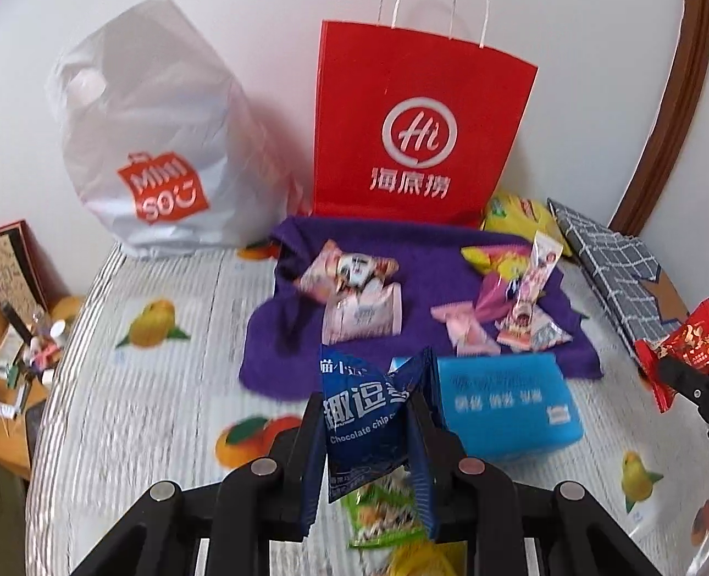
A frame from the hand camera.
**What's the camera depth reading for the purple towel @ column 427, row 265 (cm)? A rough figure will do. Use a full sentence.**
The range from the camera to the purple towel @ column 427, row 265 is 42 cm.

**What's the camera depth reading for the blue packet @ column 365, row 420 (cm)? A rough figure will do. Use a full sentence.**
The range from the camera to the blue packet @ column 365, row 420 is 11 cm.

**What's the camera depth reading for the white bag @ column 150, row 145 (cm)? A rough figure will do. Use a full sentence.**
The range from the camera to the white bag @ column 150, row 145 is 26 cm.

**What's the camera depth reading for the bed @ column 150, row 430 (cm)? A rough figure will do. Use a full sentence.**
The range from the camera to the bed @ column 150, row 430 is 23 cm.

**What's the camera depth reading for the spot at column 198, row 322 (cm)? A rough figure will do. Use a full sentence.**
The range from the camera to the spot at column 198, row 322 is 32 cm.

